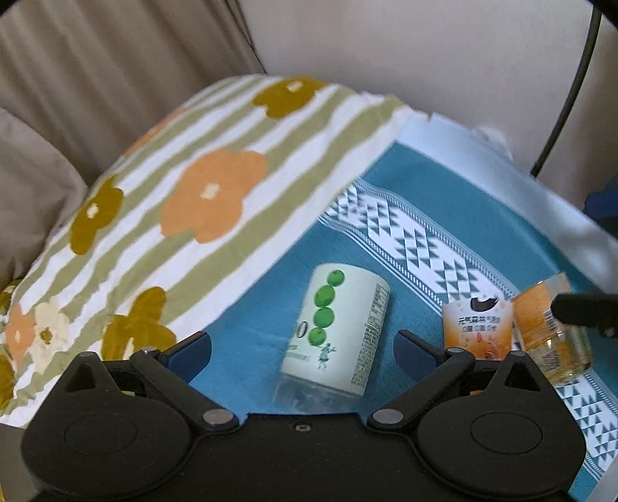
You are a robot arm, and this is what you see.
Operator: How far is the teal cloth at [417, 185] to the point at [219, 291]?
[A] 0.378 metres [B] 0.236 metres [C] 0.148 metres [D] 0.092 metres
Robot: A
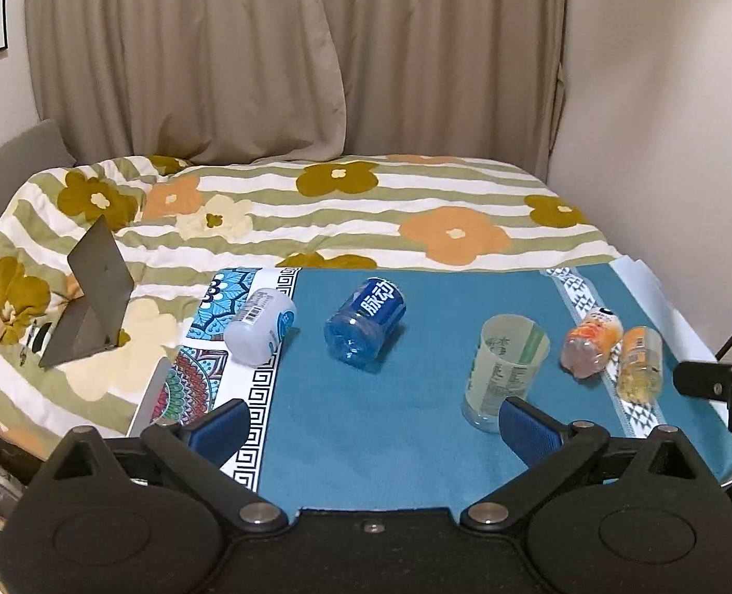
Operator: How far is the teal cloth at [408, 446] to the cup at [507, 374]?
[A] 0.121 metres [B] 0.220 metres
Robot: A
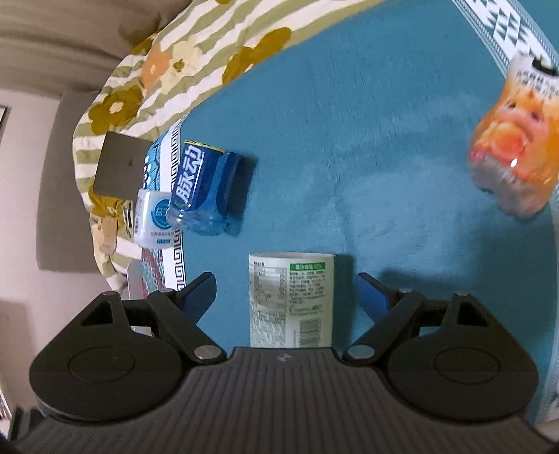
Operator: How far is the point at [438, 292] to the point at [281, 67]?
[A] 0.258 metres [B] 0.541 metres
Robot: A
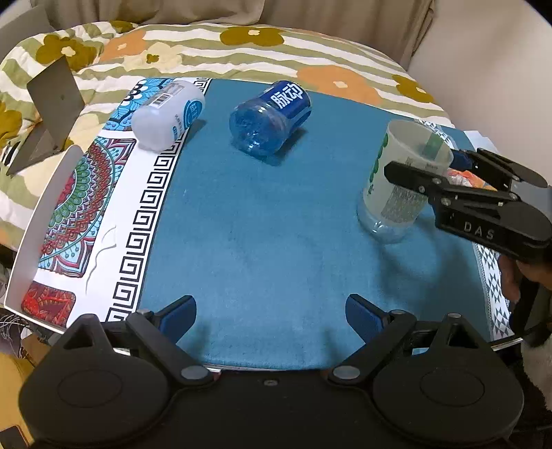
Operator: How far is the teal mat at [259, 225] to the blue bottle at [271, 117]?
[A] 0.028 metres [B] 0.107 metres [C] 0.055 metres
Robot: B
